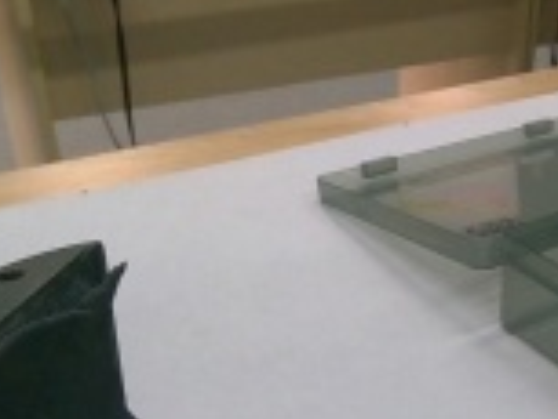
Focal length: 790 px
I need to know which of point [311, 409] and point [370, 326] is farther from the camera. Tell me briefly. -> Point [370, 326], it's more distant.
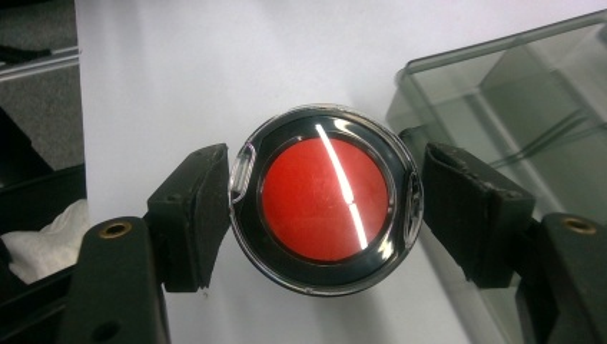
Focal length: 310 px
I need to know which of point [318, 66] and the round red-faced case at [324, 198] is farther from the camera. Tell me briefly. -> Point [318, 66], it's more distant.
